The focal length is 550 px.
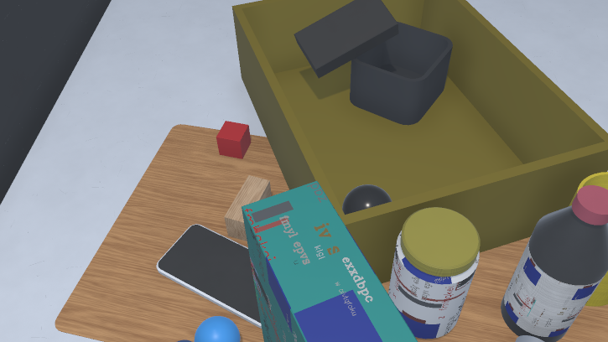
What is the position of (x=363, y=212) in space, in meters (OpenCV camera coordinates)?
(0.054, 0.037, 0.496)

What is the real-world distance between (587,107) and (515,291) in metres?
0.379

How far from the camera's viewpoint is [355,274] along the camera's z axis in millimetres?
351

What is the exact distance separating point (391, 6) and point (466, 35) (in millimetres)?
133

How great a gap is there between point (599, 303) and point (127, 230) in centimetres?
51.2

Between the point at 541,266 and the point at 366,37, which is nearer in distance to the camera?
the point at 541,266

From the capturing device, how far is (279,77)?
2.721 feet

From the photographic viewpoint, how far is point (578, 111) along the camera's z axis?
1.912 feet

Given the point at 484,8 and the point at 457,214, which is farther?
the point at 484,8

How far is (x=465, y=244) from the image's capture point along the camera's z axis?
465mm

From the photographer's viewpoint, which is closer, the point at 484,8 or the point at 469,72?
the point at 469,72

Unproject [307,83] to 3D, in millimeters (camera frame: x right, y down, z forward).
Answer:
(5, -130, 818)

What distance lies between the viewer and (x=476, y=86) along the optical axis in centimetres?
75.3

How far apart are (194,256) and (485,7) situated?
0.678 metres

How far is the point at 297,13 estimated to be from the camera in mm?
778

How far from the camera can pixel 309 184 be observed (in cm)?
40.4

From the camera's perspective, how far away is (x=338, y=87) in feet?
2.655
